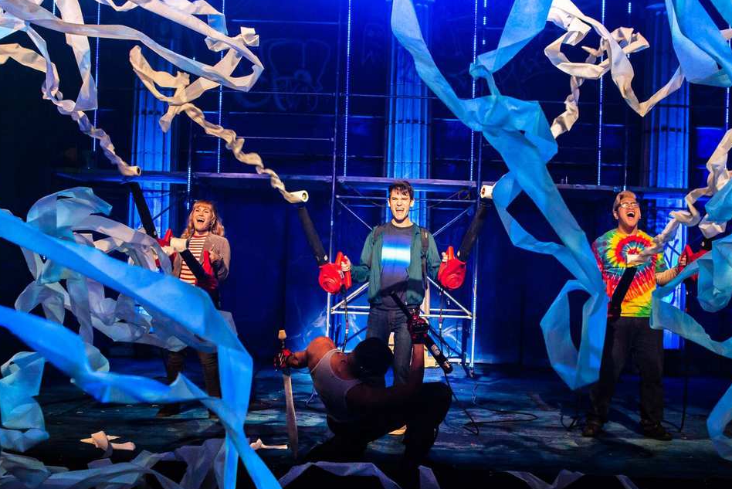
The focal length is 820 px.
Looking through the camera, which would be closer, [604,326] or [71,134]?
[604,326]

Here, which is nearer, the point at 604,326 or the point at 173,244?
the point at 604,326

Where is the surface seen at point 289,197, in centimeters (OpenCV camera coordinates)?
(-30, -19, 331)

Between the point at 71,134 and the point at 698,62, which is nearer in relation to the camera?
the point at 698,62

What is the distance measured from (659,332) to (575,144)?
15.7 feet

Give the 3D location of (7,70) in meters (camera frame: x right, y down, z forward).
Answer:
(-3.14, -1.52, 7.43)

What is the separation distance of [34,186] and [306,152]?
2.94 meters

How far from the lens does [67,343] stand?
1.10 meters

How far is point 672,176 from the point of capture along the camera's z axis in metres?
9.04

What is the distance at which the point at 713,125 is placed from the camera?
31.7 ft

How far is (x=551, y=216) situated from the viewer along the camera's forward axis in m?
1.45

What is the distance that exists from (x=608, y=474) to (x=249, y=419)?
2.49m

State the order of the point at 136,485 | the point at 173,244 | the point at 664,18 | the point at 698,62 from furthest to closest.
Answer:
1. the point at 664,18
2. the point at 173,244
3. the point at 136,485
4. the point at 698,62

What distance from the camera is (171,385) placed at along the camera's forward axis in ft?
4.20

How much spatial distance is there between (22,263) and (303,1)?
4.29 meters

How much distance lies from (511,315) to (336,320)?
6.79ft

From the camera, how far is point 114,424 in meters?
5.19

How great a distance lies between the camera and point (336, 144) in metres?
7.99

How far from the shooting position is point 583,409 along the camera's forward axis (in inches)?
248

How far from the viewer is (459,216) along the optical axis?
7.95 metres

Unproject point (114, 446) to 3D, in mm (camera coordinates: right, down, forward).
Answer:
(-1319, 1061, 4359)

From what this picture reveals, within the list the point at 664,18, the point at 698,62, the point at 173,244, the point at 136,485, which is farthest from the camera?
the point at 664,18

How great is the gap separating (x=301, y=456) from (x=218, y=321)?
287cm
